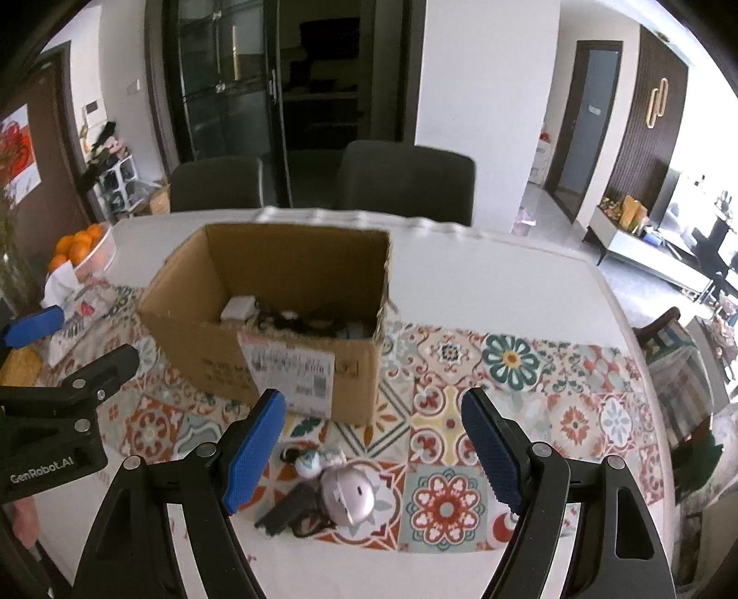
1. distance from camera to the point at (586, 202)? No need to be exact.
roughly 2.0 m
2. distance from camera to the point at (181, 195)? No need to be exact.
roughly 0.7 m
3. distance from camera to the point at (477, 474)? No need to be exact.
roughly 0.3 m
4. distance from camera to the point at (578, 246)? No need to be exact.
roughly 2.0 m
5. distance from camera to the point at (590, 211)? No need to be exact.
roughly 1.9 m
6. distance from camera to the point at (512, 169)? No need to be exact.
roughly 1.2 m
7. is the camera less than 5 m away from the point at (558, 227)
yes
